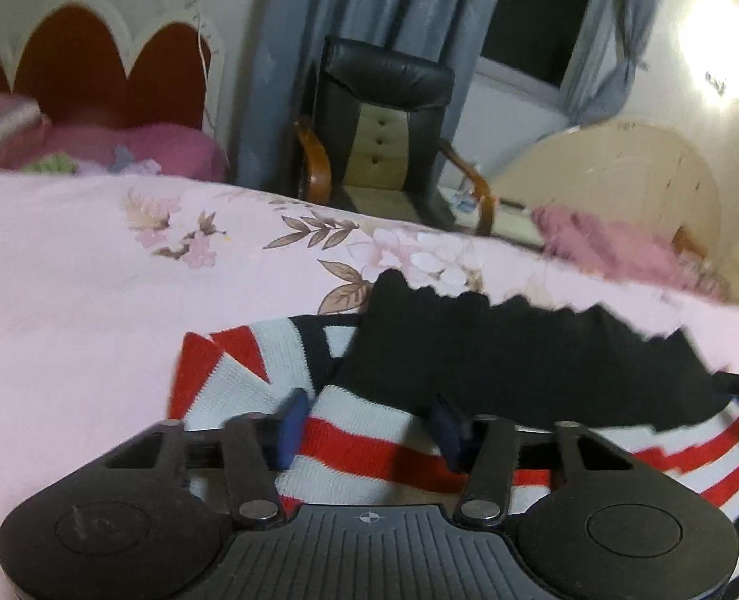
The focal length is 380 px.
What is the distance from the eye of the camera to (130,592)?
0.115ft

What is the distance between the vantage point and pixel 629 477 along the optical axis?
59 mm

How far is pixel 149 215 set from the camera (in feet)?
0.788

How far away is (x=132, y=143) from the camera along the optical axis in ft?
3.464

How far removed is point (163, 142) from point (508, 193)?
4.648 ft

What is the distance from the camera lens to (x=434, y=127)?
118.4cm

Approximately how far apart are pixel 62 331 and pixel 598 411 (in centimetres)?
30.2

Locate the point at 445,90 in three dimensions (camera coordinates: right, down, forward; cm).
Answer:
(25.4, -70.8, 111.9)

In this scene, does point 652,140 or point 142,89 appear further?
point 652,140

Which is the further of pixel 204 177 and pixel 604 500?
pixel 204 177

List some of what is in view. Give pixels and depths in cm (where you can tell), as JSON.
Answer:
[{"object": "bright wall lamp", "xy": [718, 77]}, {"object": "crumpled pink blanket", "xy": [618, 243], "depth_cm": 146.2}, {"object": "pink floral bedsheet", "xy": [67, 284], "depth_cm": 17.1}, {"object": "red scalloped headboard", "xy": [91, 71], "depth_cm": 96.0}, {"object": "knitted garment", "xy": [349, 445], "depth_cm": 13.4}]

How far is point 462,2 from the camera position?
998 mm

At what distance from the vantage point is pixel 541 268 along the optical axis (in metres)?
0.328

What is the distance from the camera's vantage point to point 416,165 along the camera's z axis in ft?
4.038

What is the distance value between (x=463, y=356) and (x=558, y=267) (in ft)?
0.708

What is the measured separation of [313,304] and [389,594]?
184 mm

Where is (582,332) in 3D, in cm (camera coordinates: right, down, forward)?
(15.5, 2.3, 24.3)

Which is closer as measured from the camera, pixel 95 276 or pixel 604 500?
pixel 604 500
